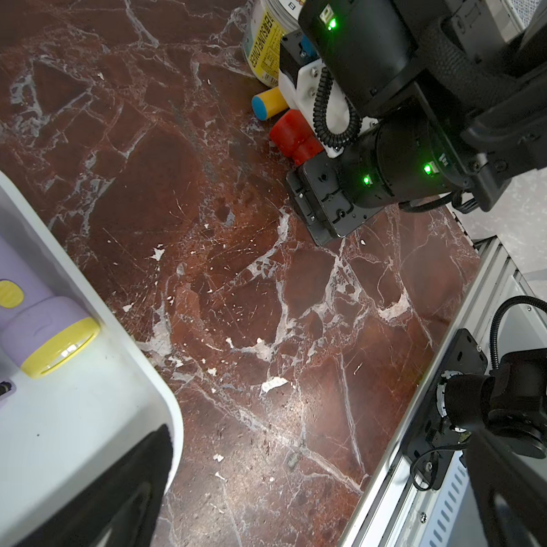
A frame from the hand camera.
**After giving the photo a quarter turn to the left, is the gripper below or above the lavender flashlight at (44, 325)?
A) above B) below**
A) above

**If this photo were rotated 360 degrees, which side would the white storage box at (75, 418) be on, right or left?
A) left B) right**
A) left

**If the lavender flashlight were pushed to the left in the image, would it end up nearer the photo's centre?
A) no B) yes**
A) no

